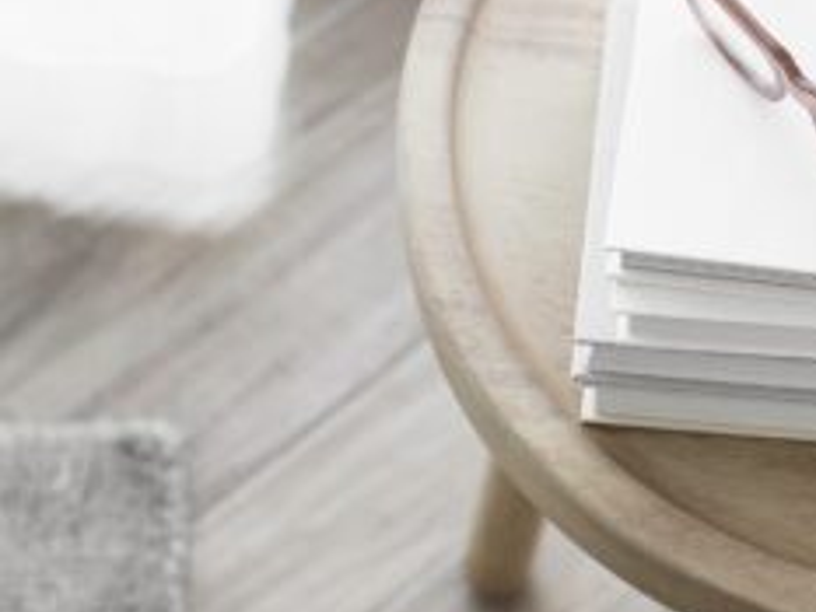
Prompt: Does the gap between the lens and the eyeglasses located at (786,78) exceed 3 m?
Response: no

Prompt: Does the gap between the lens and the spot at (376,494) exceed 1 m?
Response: yes

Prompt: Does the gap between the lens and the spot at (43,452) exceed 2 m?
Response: no

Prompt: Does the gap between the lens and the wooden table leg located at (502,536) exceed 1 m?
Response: yes

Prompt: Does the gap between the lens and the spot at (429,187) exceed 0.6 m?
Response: yes

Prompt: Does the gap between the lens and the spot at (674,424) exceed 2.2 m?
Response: no

